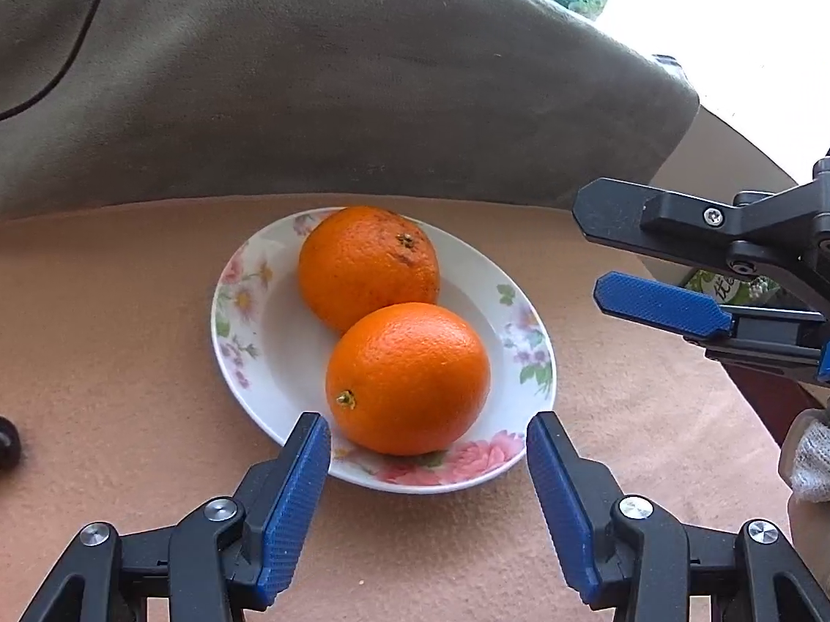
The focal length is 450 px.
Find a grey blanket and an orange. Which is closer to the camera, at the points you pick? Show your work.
Grey blanket: at (258, 48), depth ≈ 18.9 cm
Orange: at (409, 372), depth ≈ 16.2 cm
Comparison: 16.2 < 18.9
Closer to the camera: orange
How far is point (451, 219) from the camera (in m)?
0.345
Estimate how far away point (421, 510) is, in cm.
18.9
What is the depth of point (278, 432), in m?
0.160
